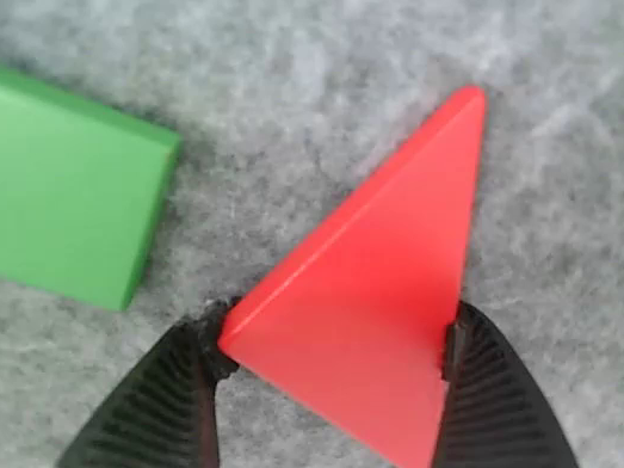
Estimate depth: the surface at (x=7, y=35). About 0.091 m.
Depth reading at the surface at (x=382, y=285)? It's roughly 0.109 m from the lens.
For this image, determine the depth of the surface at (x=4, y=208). Maybe 0.094 m.
